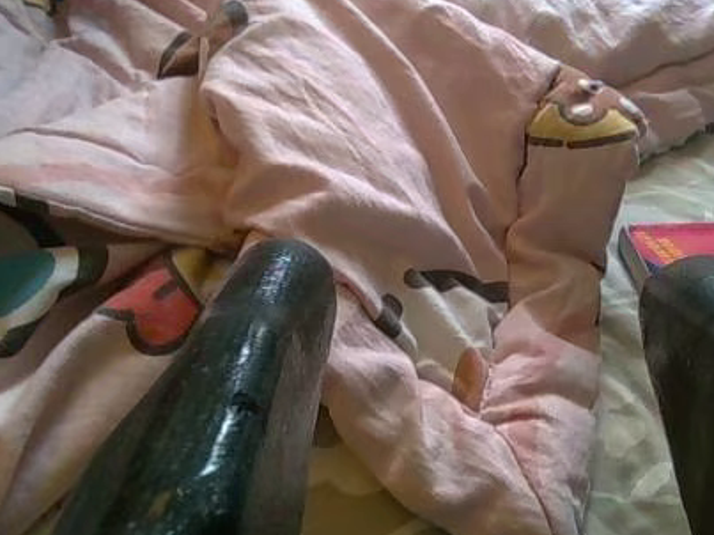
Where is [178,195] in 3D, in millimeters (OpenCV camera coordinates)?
(-74, -30, 304)

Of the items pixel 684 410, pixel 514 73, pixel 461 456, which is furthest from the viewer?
pixel 514 73

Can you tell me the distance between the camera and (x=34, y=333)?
26.3cm

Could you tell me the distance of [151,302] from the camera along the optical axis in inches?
10.82

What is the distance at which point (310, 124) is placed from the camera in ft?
0.980

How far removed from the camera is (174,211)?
0.971ft

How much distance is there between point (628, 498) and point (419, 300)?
108 millimetres

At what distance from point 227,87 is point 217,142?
3.8 cm

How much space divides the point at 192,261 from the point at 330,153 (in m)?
0.070

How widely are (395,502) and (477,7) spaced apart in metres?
0.302

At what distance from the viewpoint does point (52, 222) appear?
0.930 feet

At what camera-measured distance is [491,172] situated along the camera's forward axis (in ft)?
1.053

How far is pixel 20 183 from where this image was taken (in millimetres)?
273

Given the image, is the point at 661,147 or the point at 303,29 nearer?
the point at 303,29

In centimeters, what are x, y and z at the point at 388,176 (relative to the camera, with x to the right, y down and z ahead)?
(1.3, -3.8, 29.5)

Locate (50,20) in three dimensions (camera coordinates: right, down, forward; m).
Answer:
(-0.217, -0.176, 0.522)

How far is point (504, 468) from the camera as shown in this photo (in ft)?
0.778

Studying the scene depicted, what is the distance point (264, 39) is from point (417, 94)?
7.7 cm

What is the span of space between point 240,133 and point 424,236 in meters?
0.085

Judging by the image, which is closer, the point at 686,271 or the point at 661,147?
the point at 686,271

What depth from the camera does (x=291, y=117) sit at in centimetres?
29.9

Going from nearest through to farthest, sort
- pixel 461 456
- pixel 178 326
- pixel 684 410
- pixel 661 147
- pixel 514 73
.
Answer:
1. pixel 684 410
2. pixel 461 456
3. pixel 178 326
4. pixel 514 73
5. pixel 661 147

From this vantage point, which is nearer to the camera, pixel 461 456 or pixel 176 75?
pixel 461 456
